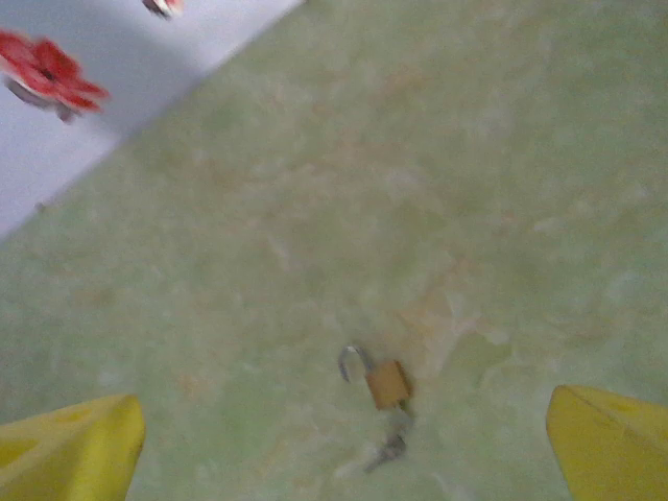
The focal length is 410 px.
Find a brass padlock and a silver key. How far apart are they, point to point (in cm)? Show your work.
Brass padlock: pixel (386, 378), depth ≈ 26.2 cm
Silver key: pixel (392, 449), depth ≈ 25.6 cm
Gap in the image plane ≈ 4.4 cm
Depth gap = 26.2 − 25.6 = 0.6 cm
Total distance = √(gap in the image plane² + depth gap²) = √(4.4² + 0.6²) = 4.4 cm
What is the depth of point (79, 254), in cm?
50.2
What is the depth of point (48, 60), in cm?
43.4
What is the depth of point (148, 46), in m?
0.452
